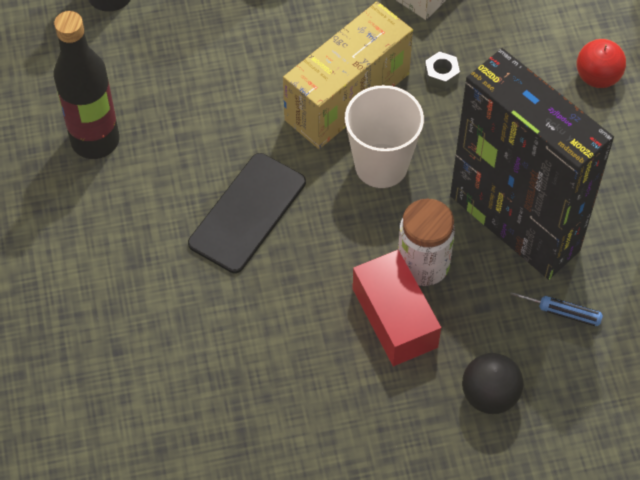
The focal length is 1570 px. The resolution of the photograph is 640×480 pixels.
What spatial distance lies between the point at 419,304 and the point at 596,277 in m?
0.224

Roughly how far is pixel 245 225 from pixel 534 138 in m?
0.385

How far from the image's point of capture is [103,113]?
1829mm

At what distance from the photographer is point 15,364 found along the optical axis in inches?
69.44

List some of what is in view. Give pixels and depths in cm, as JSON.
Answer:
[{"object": "nut", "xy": [442, 63], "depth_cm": 195.5}, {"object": "box", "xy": [346, 72], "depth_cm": 184.7}]

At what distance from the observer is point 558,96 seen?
1646mm

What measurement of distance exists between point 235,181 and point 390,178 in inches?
7.27

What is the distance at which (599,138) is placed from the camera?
1.620 metres

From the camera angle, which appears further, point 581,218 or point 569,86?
point 569,86

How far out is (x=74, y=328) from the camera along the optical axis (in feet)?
5.859

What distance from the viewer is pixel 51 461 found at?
1.707m

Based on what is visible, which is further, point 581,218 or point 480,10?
point 480,10

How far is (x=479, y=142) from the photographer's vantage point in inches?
68.07

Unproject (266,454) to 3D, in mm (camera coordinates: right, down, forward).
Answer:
(-58, 234, 1711)

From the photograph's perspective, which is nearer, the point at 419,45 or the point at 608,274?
the point at 608,274

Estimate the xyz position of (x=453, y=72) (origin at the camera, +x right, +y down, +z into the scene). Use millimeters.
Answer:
(164, -206, 1935)

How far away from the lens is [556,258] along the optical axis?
177.6 cm

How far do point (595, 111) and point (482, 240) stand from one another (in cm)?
23.5
